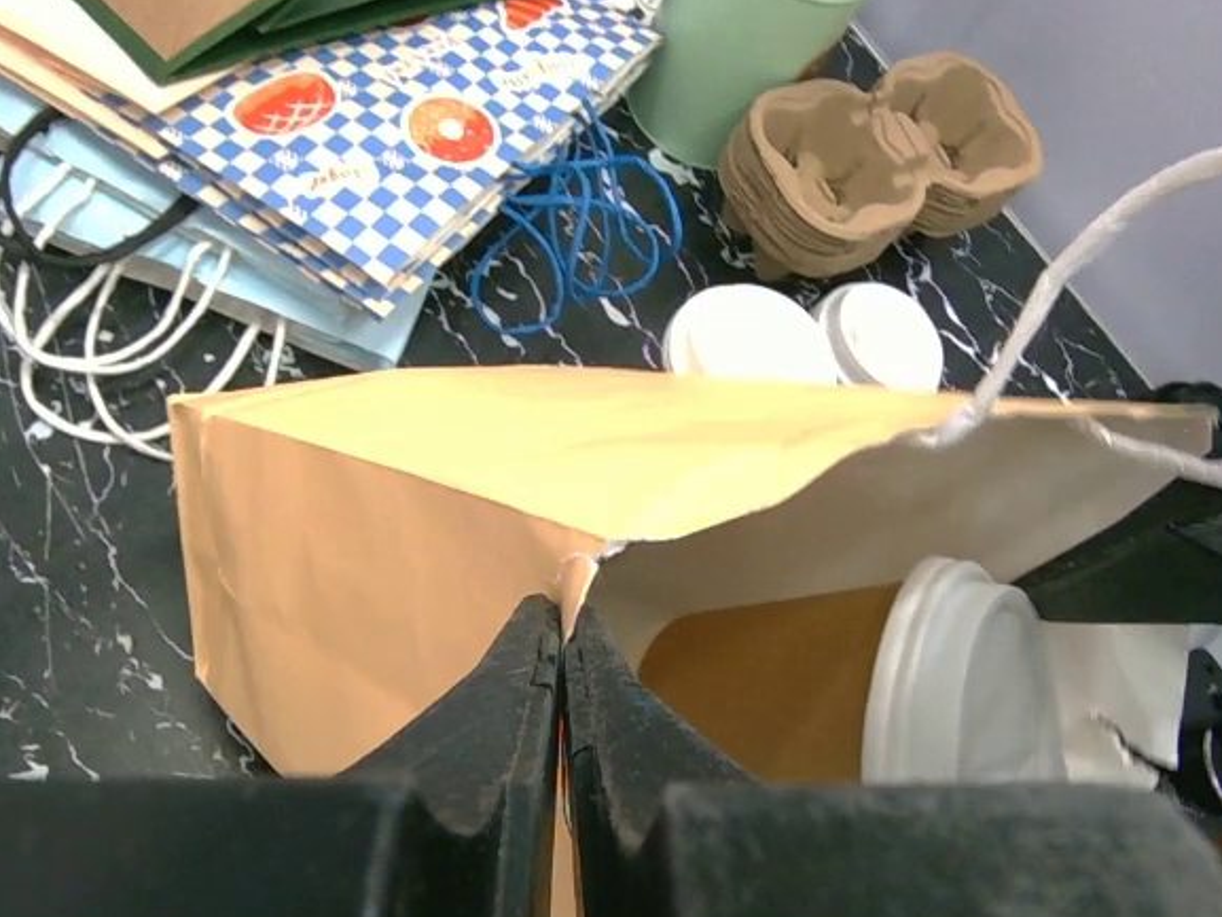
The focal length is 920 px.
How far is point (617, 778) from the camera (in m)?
0.077
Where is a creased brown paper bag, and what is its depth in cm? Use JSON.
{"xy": [407, 498], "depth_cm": 18.0}
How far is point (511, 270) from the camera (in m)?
0.533
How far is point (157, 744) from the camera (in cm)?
38.9
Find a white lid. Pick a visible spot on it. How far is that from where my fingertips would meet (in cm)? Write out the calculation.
Where the fingertips would meet: pixel (559, 617), depth ~ 14.9 cm
White lid: pixel (744, 335), depth ~ 43.8 cm
Forward = object depth - fingertip depth = 43.8 - 14.9 = 28.9 cm
Right of the fingertips ~ 8.4 cm
Down from the fingertips ~ -10.0 cm
Straight-line distance = sqrt(forward**2 + right**2 + down**2) = sqrt(28.9**2 + 8.4**2 + (-10.0)**2) = 31.7 cm
